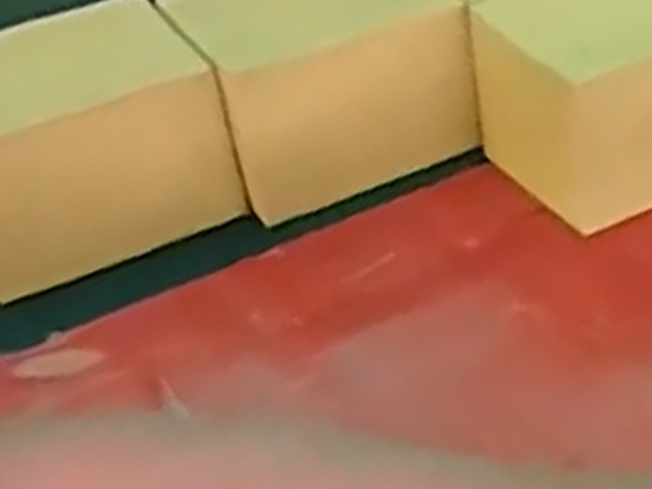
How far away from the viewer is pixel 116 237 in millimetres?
859

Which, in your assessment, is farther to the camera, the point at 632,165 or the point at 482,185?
the point at 482,185

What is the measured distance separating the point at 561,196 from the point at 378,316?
0.129m

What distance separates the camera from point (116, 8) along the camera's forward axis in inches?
33.18

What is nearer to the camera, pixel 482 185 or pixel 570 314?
pixel 570 314

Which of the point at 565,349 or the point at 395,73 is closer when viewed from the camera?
the point at 565,349

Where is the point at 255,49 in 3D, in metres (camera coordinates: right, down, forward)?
(-0.046, -0.129, 0.885)

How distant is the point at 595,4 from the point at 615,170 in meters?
0.112

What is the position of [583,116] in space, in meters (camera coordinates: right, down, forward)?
(0.142, -0.071, 0.723)

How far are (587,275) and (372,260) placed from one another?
0.427ft

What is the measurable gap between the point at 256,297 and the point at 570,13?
257 millimetres

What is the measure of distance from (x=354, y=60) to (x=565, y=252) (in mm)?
170

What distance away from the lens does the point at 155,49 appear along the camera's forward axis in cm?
84.6

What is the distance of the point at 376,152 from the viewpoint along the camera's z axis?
33.00 inches

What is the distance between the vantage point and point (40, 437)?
31.0 cm

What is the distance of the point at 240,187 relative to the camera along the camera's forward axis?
83.1cm

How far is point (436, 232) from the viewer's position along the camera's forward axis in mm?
809

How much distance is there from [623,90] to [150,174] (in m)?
0.287

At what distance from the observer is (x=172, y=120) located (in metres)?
0.781

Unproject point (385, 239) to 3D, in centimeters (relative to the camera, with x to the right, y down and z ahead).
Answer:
(3.7, -0.3, 81.2)

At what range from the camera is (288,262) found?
801 millimetres
